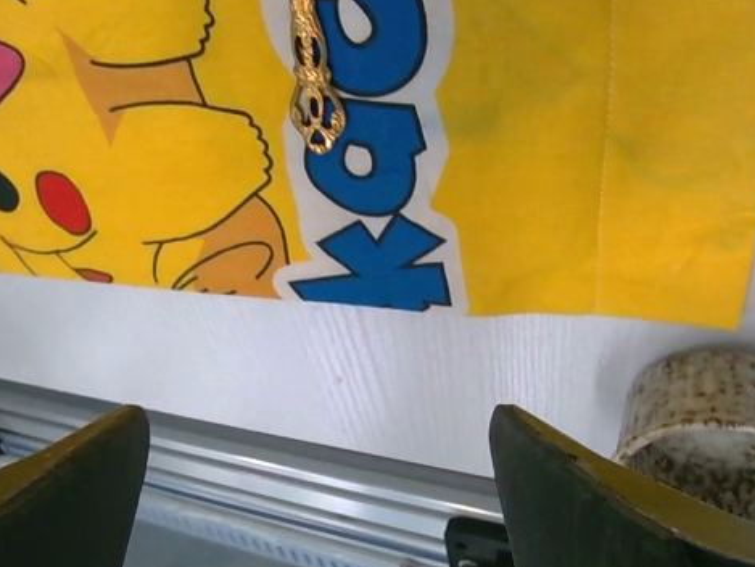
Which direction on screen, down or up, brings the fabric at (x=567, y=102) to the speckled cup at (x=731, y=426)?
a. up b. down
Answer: b.
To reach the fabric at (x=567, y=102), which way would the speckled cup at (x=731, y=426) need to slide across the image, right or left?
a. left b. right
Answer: a.
